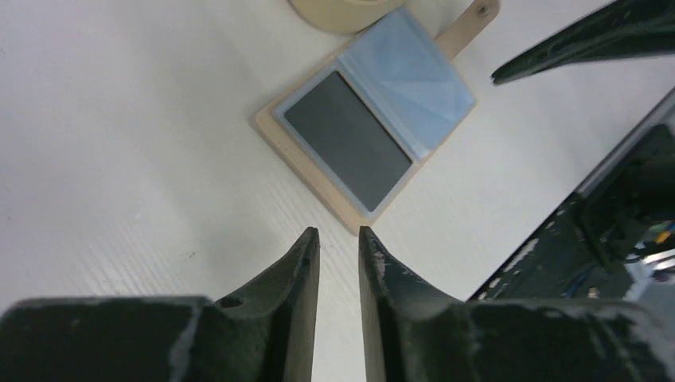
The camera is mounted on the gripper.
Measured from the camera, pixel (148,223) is 7.3 inches away.
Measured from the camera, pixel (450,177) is 10.6 inches away.
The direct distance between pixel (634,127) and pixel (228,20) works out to 17.0 inches.
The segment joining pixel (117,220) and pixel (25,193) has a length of 1.6 inches.
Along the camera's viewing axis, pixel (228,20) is 8.5 inches out.
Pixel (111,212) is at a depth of 7.1 inches.
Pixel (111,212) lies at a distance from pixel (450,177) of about 8.9 inches.
